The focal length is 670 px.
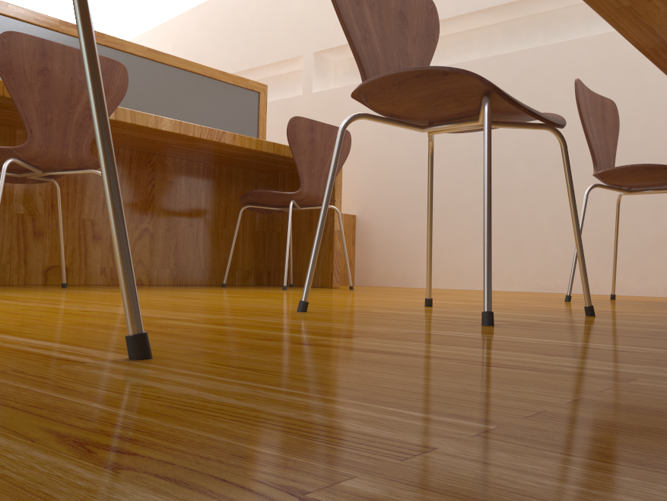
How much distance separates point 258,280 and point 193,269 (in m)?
0.40

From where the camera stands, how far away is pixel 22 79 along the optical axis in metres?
1.81

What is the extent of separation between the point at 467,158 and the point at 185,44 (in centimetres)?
268

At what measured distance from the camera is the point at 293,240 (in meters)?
3.26

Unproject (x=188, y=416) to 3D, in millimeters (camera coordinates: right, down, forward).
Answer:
(-69, 78, 322)

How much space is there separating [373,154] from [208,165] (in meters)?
1.16

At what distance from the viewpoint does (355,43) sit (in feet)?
4.09

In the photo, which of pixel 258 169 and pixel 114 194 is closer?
pixel 114 194

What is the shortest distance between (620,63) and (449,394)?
306 cm

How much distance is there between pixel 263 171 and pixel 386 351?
2.77m

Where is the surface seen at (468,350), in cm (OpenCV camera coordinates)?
(13, 9, 63)

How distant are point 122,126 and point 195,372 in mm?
2046

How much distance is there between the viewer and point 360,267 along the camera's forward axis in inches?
156

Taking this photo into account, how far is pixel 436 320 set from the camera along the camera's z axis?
1.05 meters

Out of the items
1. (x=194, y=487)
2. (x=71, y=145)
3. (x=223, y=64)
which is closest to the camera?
(x=194, y=487)

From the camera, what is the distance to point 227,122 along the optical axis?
10.7 ft

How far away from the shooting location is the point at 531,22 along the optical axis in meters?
3.55

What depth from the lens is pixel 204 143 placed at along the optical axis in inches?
103

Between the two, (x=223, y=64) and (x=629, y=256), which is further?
(x=223, y=64)

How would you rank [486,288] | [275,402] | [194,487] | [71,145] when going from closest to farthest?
[194,487]
[275,402]
[486,288]
[71,145]

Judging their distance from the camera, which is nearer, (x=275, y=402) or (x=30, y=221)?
(x=275, y=402)

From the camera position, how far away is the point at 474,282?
137 inches

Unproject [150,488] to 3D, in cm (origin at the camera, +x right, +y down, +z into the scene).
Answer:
(-6, 7, 22)
